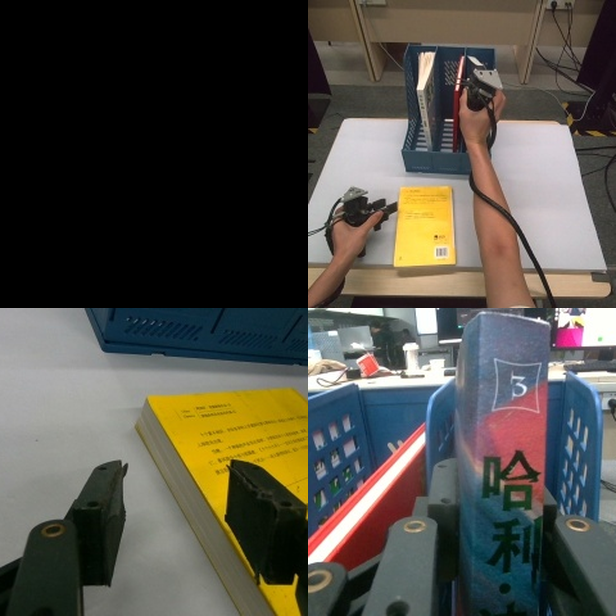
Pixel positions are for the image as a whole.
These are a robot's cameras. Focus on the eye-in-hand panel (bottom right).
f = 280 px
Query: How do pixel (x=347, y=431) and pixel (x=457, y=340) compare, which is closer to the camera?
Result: pixel (x=347, y=431)
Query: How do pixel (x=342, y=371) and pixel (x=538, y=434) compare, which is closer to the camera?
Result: pixel (x=538, y=434)
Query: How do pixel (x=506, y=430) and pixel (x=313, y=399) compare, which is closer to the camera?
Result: pixel (x=506, y=430)
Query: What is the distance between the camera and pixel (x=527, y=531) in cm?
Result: 7
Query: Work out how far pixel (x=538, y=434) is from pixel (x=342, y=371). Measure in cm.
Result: 187
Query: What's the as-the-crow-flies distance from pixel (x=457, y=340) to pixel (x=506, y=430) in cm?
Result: 171
